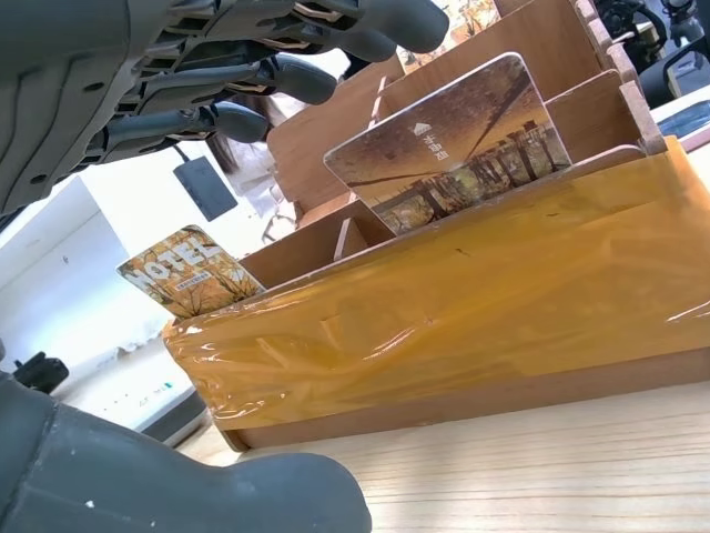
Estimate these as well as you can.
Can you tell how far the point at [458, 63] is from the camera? 0.223 m.
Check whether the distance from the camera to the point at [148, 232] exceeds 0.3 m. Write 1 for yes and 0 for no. 1
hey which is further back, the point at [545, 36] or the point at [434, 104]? The point at [545, 36].
